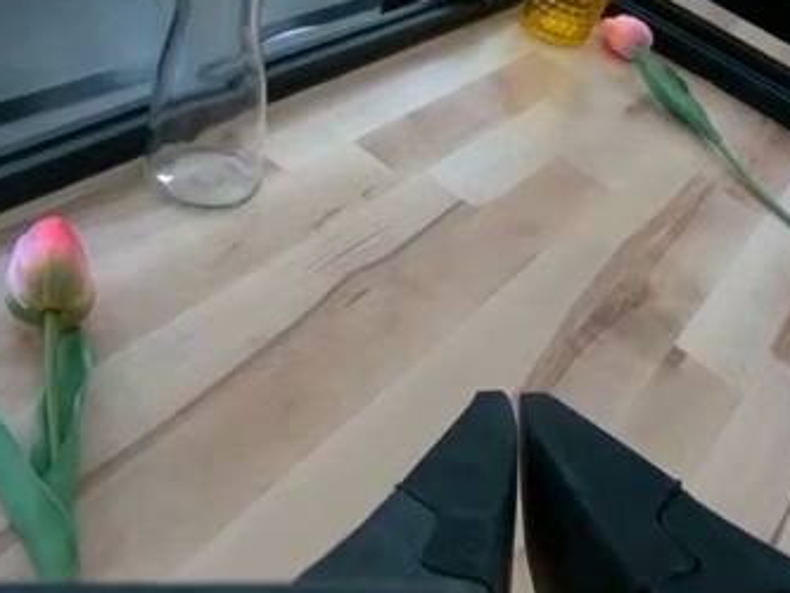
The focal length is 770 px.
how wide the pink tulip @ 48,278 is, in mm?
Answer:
30 mm
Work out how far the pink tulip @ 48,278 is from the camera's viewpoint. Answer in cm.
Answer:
30 cm
